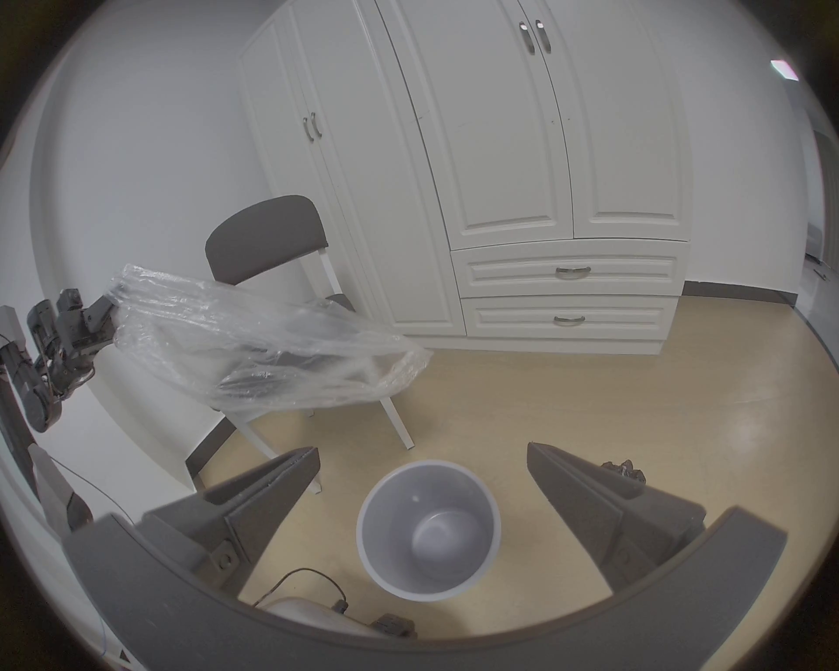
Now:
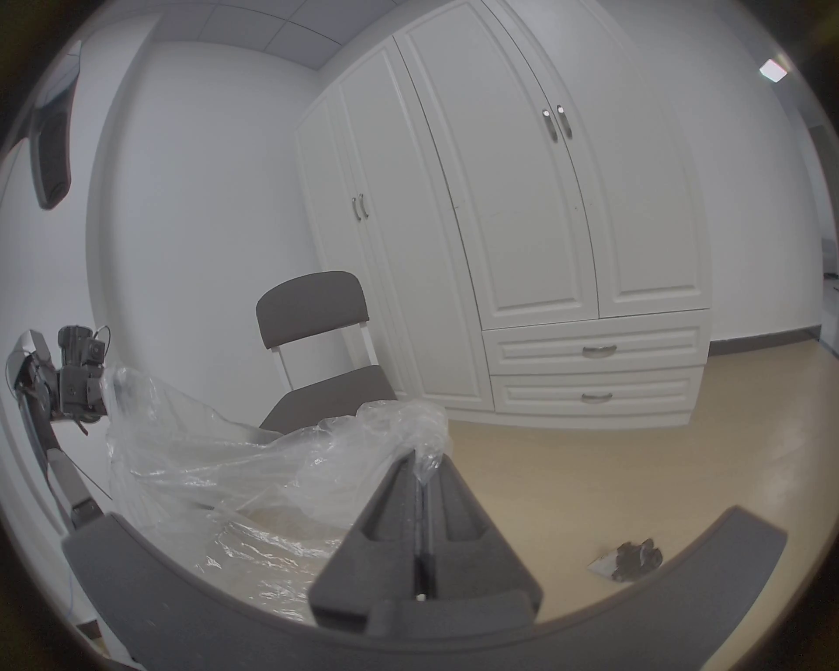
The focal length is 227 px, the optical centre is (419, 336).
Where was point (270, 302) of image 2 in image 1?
[221, 238]
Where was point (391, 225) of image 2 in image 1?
[348, 142]
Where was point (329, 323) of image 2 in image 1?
[285, 252]
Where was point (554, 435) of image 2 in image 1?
[525, 358]
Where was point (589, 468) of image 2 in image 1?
[561, 390]
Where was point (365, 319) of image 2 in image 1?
[323, 245]
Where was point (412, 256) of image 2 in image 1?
[372, 174]
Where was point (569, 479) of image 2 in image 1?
[542, 401]
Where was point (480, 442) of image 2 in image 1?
[453, 367]
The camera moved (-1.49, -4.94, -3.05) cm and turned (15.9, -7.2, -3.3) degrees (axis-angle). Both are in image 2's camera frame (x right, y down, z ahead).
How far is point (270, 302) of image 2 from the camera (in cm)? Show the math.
Match in image 1: (221, 238)
Lens distortion: too large to triangulate
Depth ≈ 68.6 cm
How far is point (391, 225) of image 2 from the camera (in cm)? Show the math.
Match in image 1: (348, 142)
Lens distortion: too large to triangulate
Depth ≈ 84.9 cm
